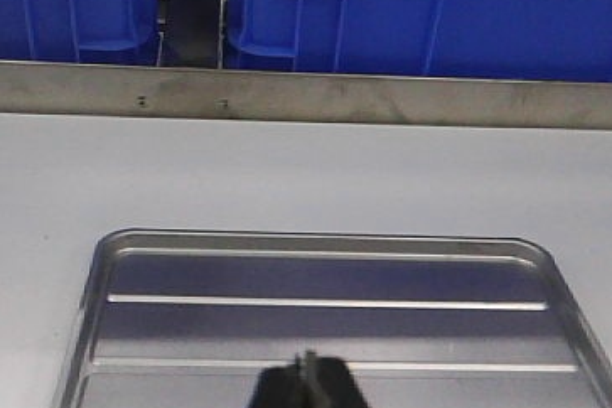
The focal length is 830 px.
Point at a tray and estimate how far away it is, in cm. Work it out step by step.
Pixel: (466, 339)
Edges: (73, 341), (598, 344)
Apparent size = √((598 − 73)² + (344 − 341)²) = 525 px
Actual size ≈ 23.9 cm
Distance = focal length × actual size ÷ apparent size = 830 × 23.9 ÷ 525 = 37.8 cm
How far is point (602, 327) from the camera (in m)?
0.411
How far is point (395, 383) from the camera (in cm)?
36.3
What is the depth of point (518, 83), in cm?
58.5
